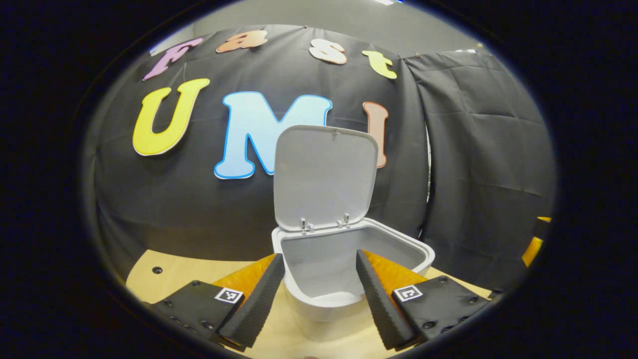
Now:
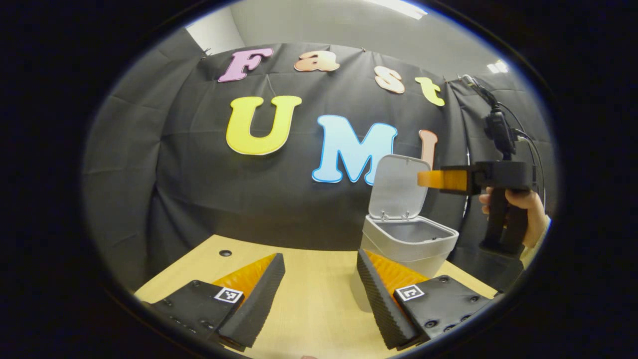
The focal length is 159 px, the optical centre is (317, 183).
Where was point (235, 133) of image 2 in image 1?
[139, 132]
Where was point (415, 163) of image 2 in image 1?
[348, 137]
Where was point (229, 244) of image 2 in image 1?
[160, 260]
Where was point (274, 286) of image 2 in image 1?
on the gripper
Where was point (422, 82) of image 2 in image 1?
[371, 55]
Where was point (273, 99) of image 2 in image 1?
[180, 86]
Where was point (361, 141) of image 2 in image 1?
[279, 119]
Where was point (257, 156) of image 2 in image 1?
[158, 155]
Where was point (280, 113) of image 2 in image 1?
[183, 100]
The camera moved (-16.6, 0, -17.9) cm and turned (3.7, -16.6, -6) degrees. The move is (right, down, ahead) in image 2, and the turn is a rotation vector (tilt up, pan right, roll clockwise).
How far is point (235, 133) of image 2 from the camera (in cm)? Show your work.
Same point in image 1: (139, 132)
Lens distortion: too large to triangulate
Estimated depth: about 67.3 cm
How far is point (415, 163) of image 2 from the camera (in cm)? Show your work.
Same point in image 1: (348, 137)
Lens distortion: too large to triangulate
Estimated depth: about 47.3 cm
